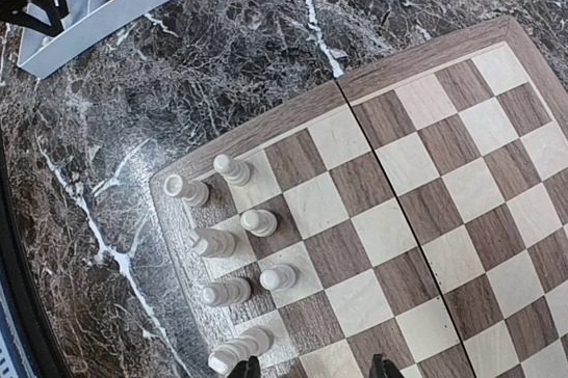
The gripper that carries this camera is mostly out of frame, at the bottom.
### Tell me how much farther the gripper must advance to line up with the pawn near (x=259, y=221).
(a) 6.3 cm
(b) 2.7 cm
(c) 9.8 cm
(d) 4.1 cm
c

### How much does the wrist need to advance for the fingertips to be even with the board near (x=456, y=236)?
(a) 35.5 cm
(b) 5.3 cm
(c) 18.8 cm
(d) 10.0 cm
d

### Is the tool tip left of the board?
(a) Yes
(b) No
a

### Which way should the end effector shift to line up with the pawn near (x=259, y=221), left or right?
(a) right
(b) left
b

